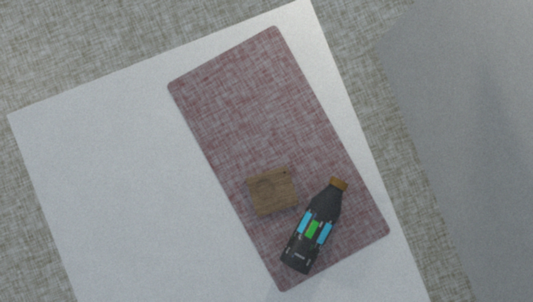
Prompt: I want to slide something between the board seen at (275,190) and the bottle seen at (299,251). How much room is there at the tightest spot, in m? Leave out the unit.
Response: 0.015

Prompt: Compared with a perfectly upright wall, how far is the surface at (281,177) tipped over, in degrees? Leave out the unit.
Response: 90

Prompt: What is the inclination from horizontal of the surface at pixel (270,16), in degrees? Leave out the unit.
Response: 0

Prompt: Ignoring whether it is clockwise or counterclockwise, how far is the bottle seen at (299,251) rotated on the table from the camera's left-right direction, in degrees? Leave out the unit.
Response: 61

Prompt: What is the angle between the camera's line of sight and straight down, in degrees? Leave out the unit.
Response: 2

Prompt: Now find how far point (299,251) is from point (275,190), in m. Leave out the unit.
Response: 0.107

